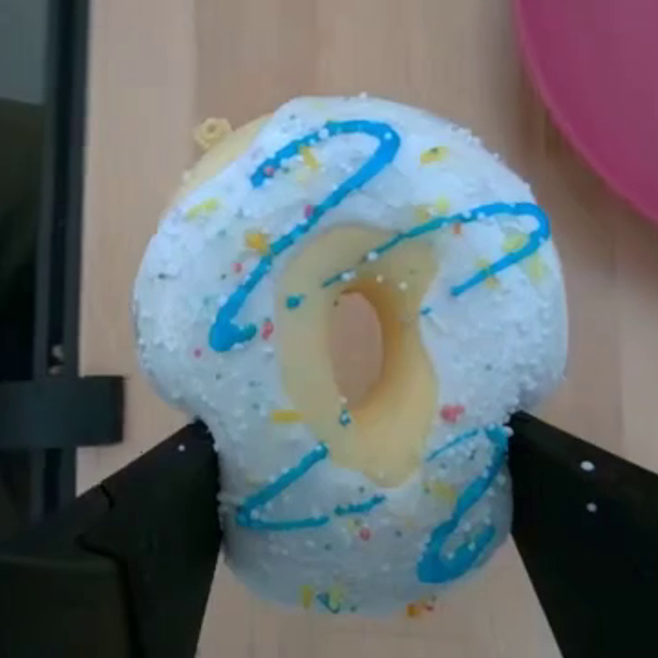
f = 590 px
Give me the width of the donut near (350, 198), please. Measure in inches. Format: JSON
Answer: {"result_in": 2.4}
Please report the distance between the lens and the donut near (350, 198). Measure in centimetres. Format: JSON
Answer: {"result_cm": 8.5}
